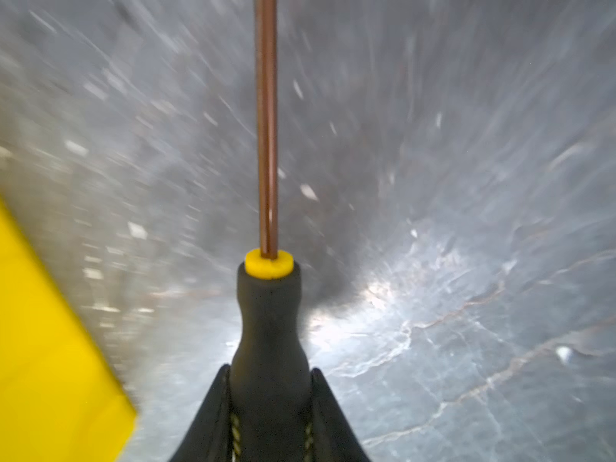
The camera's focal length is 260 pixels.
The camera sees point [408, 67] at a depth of 10 centimeters.
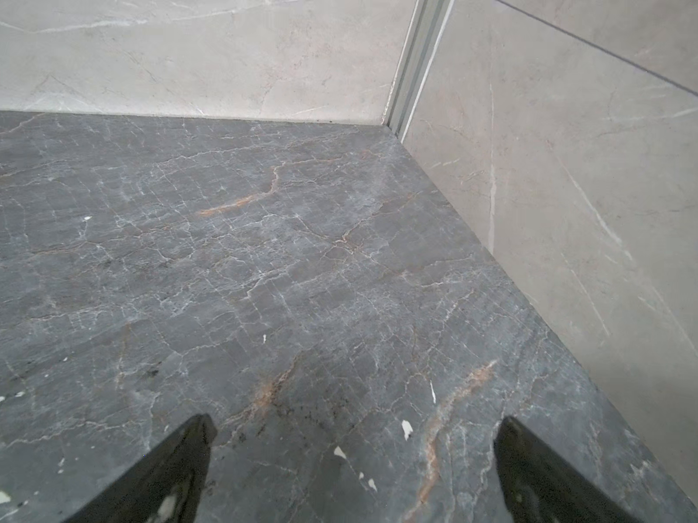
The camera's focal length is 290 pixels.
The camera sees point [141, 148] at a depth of 32 centimeters.
